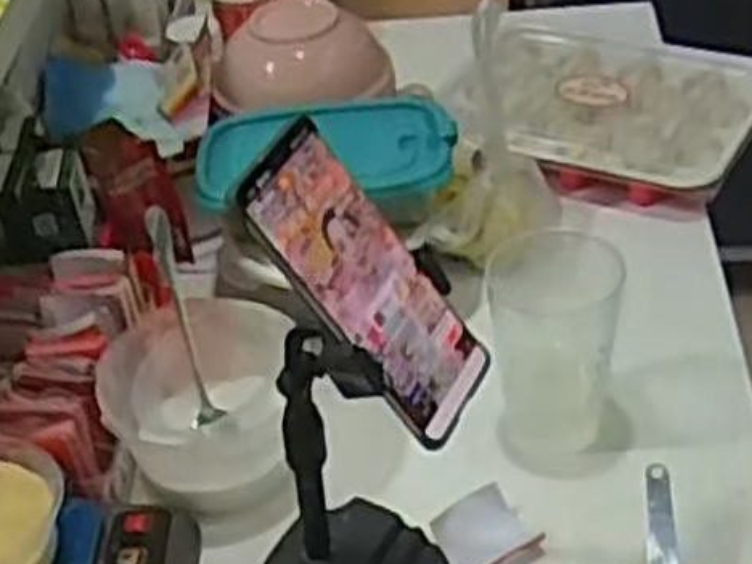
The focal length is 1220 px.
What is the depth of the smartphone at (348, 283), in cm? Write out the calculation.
Edges: (262, 155), (461, 416)
Actual size across the line of sight ≈ 15.9 cm
Size in the image = sqrt((461 - 262)^2 + (416 - 155)^2) = 328 px
Depth = focal length * actual size / size in the image = 1220 * 15.9 / 328 = 59.1 cm
